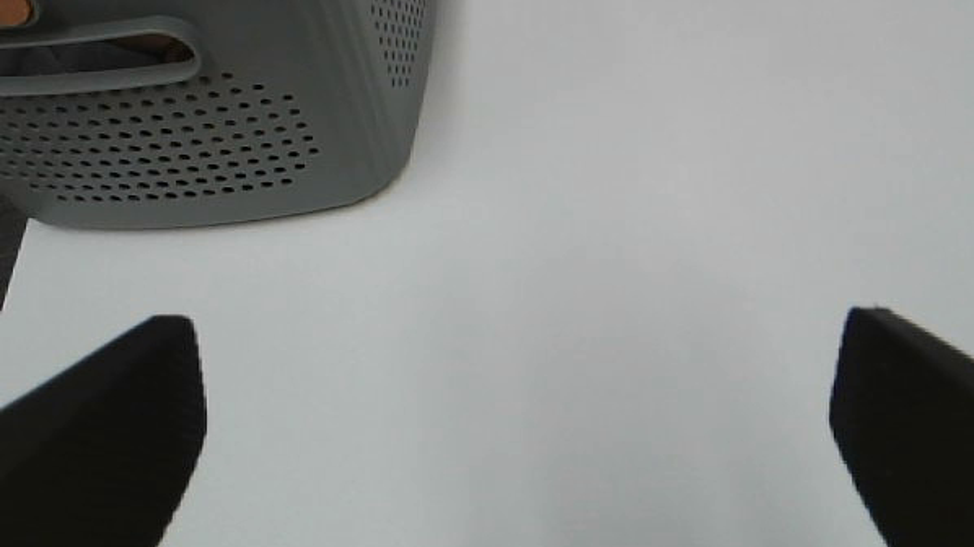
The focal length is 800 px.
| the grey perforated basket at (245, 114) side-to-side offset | left: 0.126 m |
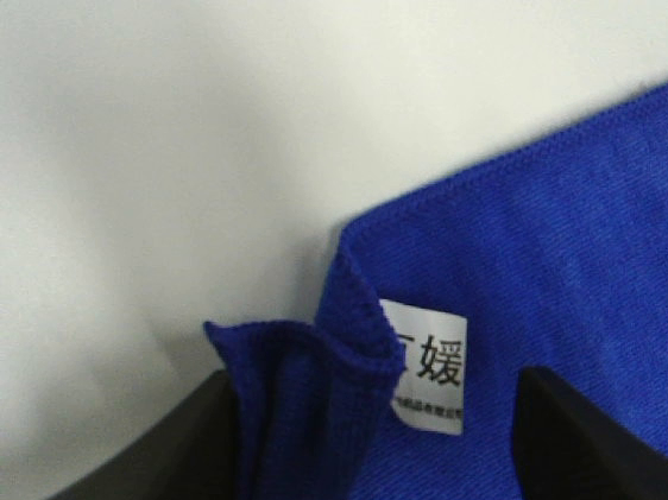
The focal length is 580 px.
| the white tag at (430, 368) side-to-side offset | right: 0.012 m |
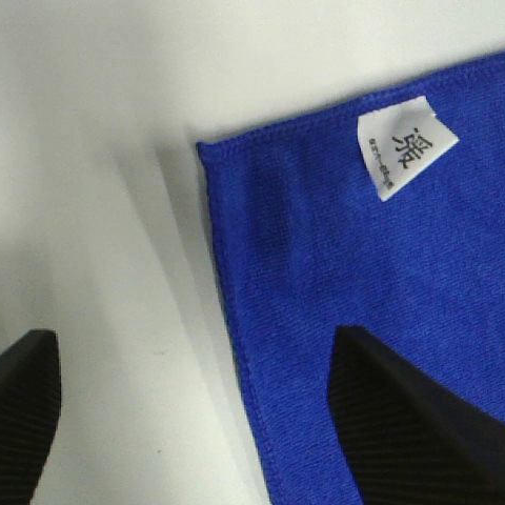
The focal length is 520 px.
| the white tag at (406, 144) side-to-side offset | right: 0.066 m |
